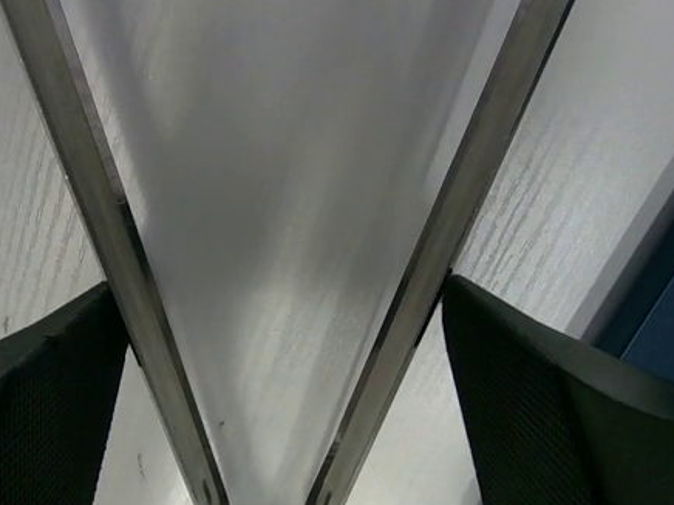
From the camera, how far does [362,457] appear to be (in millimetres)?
178

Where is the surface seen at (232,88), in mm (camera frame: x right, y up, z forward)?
(-23, 36, 132)

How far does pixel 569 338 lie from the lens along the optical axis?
0.109 meters

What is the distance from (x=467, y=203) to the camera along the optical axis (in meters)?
0.146

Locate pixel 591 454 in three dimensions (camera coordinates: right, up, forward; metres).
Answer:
(0.033, -0.027, 0.083)

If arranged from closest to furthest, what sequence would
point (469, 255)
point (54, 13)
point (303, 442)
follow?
point (54, 13) < point (469, 255) < point (303, 442)

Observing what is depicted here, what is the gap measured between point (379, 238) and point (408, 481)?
7.9cm

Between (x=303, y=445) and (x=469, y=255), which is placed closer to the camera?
(x=469, y=255)

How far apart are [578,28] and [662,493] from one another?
3.85 inches

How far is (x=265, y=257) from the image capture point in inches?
5.89

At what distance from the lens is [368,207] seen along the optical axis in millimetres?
145

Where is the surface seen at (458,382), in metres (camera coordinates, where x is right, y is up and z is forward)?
(0.029, -0.031, 0.149)

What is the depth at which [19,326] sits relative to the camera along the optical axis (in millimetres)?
155

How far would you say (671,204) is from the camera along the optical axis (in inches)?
5.83

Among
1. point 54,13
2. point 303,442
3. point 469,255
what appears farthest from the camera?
point 303,442

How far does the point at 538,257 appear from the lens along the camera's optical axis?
0.153m

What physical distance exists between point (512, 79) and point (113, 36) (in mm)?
87

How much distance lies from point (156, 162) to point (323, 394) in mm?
77

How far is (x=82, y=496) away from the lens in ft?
0.382

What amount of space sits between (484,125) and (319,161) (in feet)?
0.126

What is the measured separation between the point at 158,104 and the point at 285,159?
0.031 meters

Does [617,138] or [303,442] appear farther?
[303,442]

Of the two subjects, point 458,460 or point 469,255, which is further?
point 458,460
